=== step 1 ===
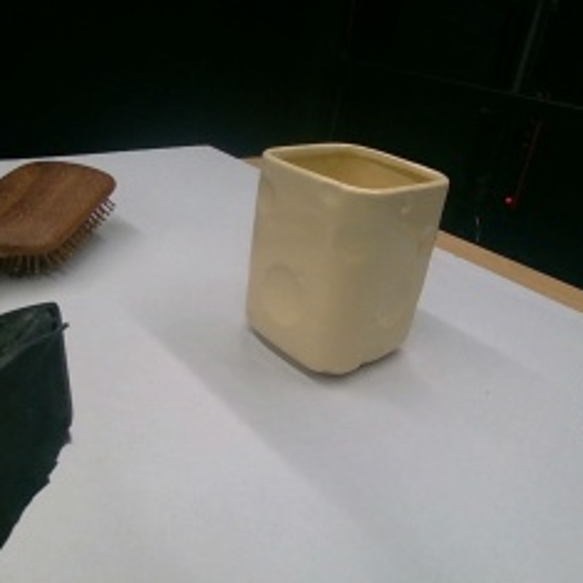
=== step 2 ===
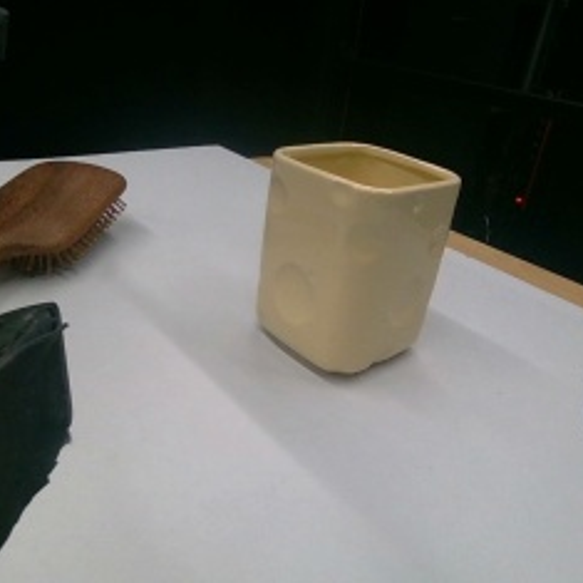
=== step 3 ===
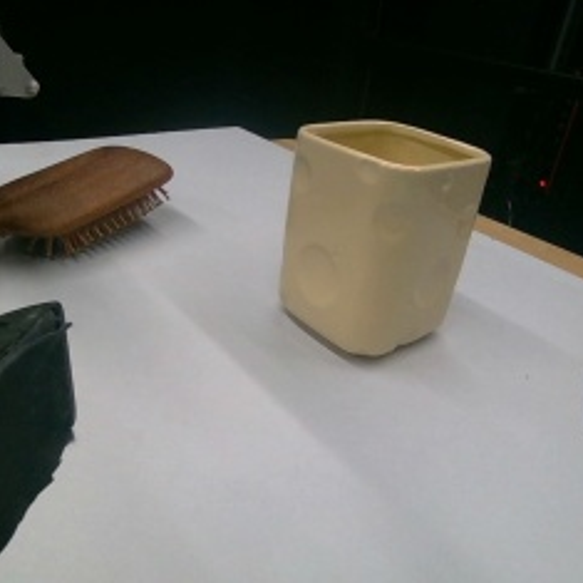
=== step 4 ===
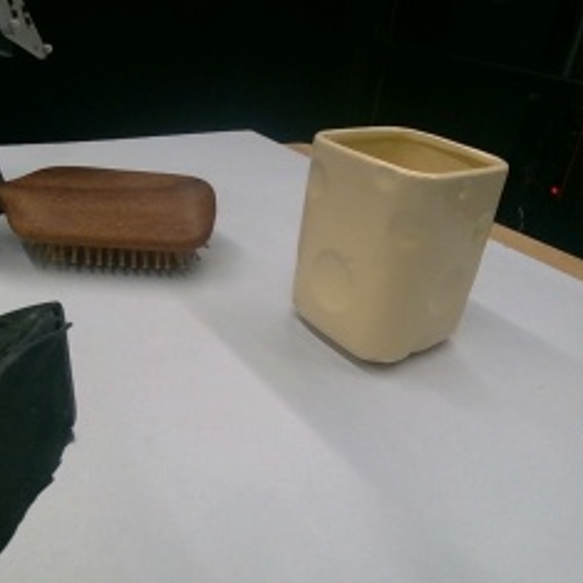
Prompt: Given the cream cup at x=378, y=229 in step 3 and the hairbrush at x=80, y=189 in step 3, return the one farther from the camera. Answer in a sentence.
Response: It's the hairbrush.

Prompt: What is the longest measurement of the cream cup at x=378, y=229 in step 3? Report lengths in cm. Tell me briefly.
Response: 13.7 cm or so.

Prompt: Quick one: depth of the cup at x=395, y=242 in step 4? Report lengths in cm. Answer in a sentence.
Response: The cup at x=395, y=242 in step 4 sits about 25.2 cm away.

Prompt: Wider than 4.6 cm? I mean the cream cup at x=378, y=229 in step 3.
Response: yes

